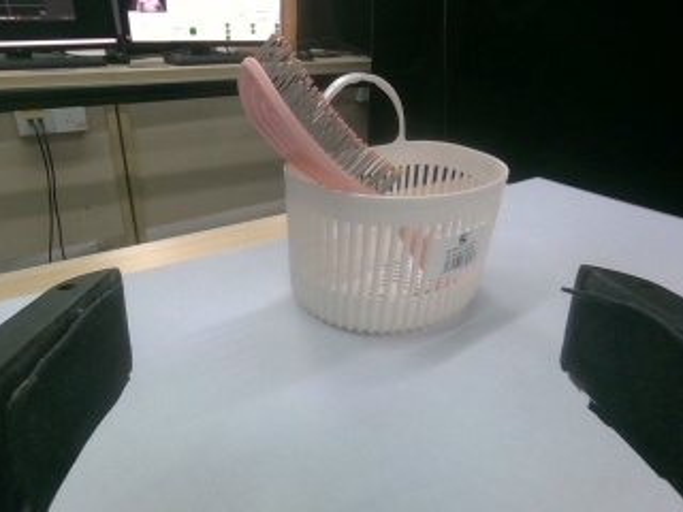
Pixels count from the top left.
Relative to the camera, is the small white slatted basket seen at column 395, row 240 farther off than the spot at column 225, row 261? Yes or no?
No

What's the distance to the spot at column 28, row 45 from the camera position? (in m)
1.371m

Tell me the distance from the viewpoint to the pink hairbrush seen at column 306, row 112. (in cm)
25.0cm

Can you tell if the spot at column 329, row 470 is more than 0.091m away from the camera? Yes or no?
Yes

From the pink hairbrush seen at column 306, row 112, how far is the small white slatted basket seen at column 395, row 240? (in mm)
89mm

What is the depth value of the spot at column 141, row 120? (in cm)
134.8cm

